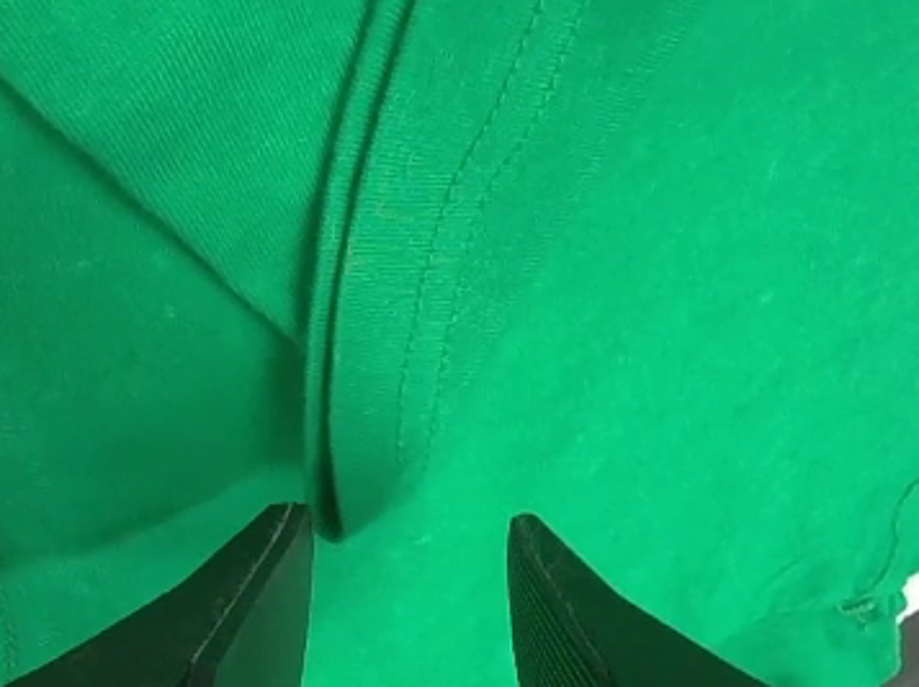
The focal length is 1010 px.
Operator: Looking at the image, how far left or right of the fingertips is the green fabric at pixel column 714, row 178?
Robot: My estimate is 2.1 inches right.
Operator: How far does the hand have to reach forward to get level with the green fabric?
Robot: 2.4 inches or so.
